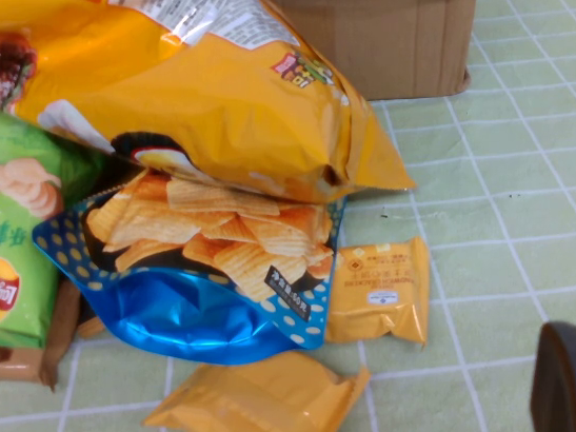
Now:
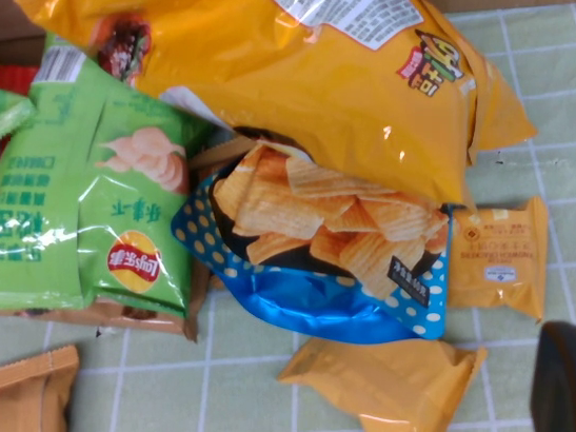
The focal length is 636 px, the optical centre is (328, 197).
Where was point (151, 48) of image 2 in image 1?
[35, 74]
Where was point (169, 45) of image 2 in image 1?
[53, 68]
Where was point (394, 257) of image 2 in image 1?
[272, 267]
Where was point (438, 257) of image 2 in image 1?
[321, 282]
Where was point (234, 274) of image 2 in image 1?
[98, 287]
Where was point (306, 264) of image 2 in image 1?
[177, 264]
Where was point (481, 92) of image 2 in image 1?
[355, 113]
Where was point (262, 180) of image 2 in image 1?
[140, 199]
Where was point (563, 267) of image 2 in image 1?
[446, 302]
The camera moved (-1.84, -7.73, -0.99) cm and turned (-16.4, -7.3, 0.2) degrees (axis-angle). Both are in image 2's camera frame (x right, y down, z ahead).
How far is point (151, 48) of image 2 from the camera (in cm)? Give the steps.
Match in image 1: (35, 74)
Lens distortion: small
Corrected for the turn = (35, 74) rotated by (16.4, 7.3, -0.2) degrees = (104, -119)
Disparity in y = -119 - 48 = -167 px
Pixels from centre = -119 - 197 = -316 px
Depth = (focal length × move down - pixels from centre × move ahead) / disparity = (636 × (-7.73) - (-316) × (-0.99)) / (-167) = (-4916.28 - 312.84) / (-167) = -5229.12 / (-167) = 31.3 cm
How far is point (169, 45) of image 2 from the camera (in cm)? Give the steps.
Match in image 1: (53, 68)
Lens distortion: small
Corrected for the turn = (53, 68) rotated by (16.4, 7.3, -0.2) degrees = (121, -127)
Disparity in y = -127 - 45 = -172 px
Pixels from centre = -127 - 197 = -324 px
Depth = (focal length × move down - pixels from centre × move ahead) / disparity = (636 × (-7.73) - (-324) × (-0.99)) / (-172) = (-4916.28 - 320.76) / (-172) = -5237.04 / (-172) = 30.4 cm
